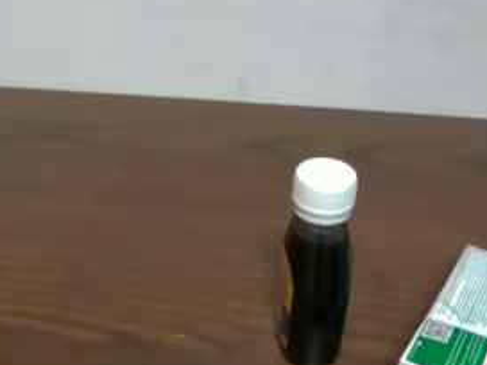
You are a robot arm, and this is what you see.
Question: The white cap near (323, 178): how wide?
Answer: I'd estimate 28 mm.

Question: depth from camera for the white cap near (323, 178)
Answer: 267 mm or so.

